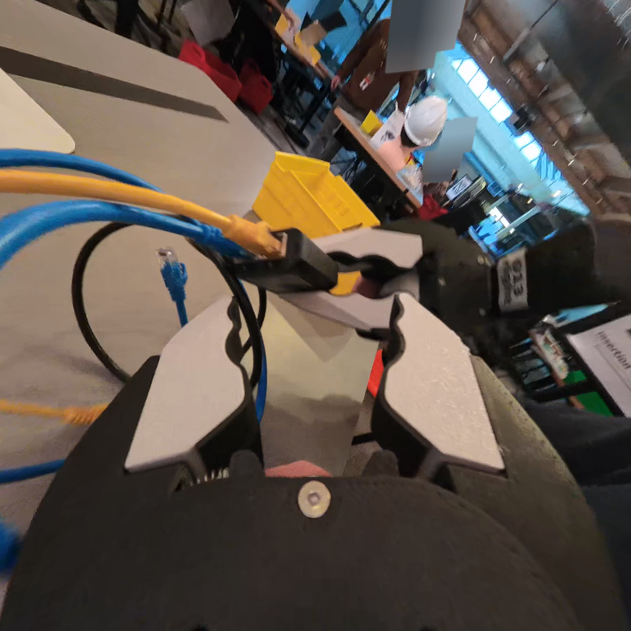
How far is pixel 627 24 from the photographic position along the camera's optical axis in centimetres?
220.5

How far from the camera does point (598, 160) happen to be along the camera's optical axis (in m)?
4.51

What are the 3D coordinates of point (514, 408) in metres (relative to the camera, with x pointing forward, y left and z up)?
(0.070, -0.052, -0.024)

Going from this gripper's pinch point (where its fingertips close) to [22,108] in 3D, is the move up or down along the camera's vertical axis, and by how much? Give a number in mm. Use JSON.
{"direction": "up", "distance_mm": 205}

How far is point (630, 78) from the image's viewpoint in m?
2.41

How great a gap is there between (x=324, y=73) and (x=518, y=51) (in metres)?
3.44

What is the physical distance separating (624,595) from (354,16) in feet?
19.76

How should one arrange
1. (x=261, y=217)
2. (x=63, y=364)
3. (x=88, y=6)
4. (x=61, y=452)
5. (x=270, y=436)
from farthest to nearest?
(x=88, y=6) → (x=261, y=217) → (x=270, y=436) → (x=63, y=364) → (x=61, y=452)

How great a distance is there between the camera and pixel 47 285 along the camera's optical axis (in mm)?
209

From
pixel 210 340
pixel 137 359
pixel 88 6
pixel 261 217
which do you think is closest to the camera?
pixel 210 340

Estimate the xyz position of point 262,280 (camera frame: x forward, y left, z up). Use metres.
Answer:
(0.150, 0.030, 0.020)

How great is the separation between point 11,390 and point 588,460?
1.708 ft

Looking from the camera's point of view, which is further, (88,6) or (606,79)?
(606,79)

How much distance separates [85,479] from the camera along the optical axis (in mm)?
56

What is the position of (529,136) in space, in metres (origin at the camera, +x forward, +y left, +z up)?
(4.955, -4.007, 3.355)

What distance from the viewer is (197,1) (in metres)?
2.46

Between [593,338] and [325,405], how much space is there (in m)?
0.56

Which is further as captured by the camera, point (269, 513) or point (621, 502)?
point (621, 502)

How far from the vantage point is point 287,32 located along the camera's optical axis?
2.66 m

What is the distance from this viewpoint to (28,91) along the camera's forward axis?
29.8 cm

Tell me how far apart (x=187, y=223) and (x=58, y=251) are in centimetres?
21.0

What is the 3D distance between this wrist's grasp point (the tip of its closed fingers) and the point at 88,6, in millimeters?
3200

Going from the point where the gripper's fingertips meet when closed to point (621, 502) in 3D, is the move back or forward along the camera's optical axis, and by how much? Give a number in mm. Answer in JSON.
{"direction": "forward", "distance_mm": 91}

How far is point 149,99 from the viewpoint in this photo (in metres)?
0.45

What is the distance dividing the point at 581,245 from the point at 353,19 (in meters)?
5.85

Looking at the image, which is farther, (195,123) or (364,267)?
(195,123)

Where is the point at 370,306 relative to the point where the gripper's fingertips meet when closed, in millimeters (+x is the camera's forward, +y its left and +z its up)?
(33, -36, -4)
